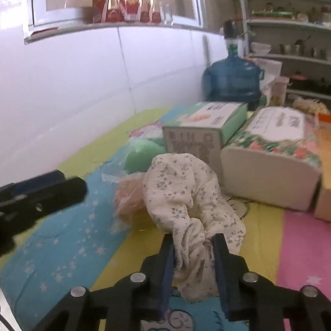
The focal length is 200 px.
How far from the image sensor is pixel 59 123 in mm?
371

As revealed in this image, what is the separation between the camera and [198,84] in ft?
2.89

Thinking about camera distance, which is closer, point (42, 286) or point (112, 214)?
point (42, 286)

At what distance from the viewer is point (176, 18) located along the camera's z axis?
0.79m

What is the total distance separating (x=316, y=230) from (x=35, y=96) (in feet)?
1.52

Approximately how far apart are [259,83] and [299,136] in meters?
0.89

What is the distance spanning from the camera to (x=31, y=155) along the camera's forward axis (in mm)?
322

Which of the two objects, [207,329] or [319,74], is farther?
[319,74]

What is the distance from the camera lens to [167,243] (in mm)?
103

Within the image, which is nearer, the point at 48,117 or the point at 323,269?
the point at 323,269

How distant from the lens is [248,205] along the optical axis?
170 millimetres

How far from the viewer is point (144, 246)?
158 mm

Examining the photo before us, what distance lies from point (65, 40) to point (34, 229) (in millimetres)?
372

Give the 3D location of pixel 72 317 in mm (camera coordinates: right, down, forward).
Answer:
(-35, 50, 48)

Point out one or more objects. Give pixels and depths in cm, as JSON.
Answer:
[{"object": "floral scrunchie", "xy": [191, 194], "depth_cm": 13.2}, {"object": "tissue box", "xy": [272, 168], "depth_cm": 14.1}]

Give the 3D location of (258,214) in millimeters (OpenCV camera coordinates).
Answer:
(81, 42, 157)

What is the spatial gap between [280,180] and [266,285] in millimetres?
104

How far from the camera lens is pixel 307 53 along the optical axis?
1405 mm
